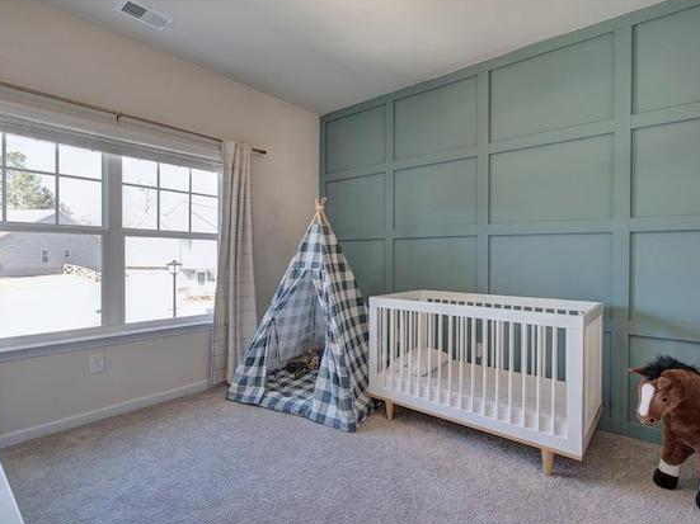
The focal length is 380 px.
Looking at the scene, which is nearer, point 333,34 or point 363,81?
point 333,34

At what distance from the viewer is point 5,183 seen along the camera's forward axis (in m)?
2.15

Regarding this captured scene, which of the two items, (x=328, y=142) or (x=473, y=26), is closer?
(x=473, y=26)

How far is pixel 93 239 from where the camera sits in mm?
2496

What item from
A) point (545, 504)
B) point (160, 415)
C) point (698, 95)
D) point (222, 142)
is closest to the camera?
point (545, 504)

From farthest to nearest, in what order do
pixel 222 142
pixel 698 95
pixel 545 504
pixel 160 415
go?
pixel 222 142 > pixel 160 415 > pixel 698 95 > pixel 545 504

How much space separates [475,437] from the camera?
2.18 m

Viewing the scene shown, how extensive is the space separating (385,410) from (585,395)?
120 cm

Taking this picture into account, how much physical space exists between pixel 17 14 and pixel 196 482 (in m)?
2.64

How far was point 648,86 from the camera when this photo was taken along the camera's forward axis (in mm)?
2120

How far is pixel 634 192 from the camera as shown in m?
2.17

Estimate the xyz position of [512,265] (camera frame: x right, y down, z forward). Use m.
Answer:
(1.14, 0.03, 2.63)

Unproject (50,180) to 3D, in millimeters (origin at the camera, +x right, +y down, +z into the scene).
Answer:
(-1799, -489, 2300)

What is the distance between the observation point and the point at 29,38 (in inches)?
84.3

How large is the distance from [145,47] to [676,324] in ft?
12.1

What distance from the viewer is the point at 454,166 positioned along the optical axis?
2894 millimetres

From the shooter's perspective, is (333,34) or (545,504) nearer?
(545,504)

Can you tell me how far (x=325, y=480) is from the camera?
1.79 metres

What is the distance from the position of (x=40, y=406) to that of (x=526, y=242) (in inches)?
125

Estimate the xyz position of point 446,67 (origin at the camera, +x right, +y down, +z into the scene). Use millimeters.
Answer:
(723, -1452, 2810)

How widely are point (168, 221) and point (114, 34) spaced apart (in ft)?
4.03

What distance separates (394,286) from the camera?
3.31 metres

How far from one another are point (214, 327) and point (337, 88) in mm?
2206
